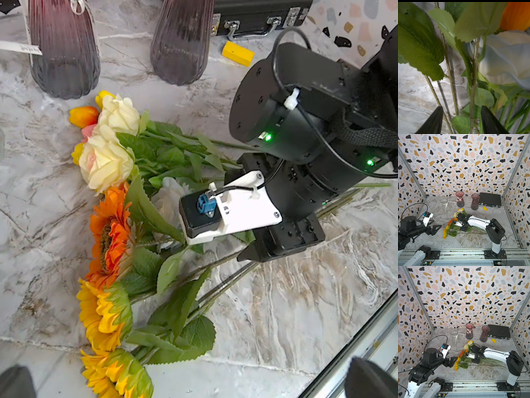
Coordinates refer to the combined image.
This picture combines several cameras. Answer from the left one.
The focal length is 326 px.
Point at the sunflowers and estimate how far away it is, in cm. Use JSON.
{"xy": [110, 240], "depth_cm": 34.0}
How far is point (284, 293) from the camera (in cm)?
43.7
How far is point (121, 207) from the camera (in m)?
0.35
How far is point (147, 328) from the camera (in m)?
0.36
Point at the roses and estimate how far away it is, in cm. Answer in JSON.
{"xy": [107, 160], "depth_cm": 37.8}
